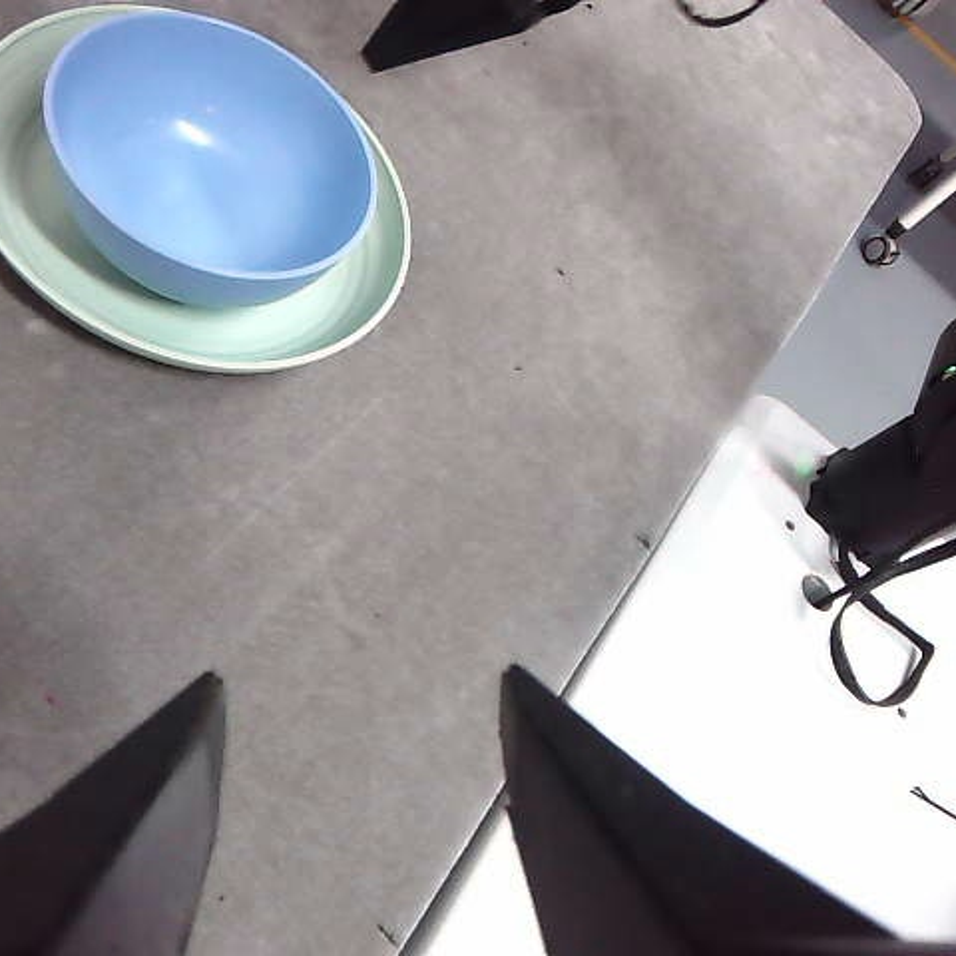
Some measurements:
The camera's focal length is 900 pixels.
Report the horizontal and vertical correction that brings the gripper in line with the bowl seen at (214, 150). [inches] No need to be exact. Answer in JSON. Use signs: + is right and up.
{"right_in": -3, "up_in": 3}
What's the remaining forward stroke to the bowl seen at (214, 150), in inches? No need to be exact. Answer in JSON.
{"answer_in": 14}
